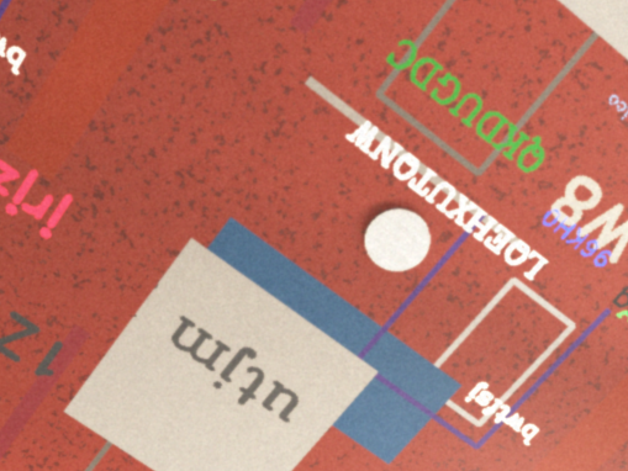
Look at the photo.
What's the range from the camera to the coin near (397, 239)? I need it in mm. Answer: 198 millimetres
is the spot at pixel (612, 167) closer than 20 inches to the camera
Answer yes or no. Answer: yes
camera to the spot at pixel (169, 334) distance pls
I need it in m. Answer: 0.22 metres
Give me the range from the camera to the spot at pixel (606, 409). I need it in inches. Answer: 8 inches
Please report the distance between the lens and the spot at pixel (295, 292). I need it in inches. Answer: 8 inches
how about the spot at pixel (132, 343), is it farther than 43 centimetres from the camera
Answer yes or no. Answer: no
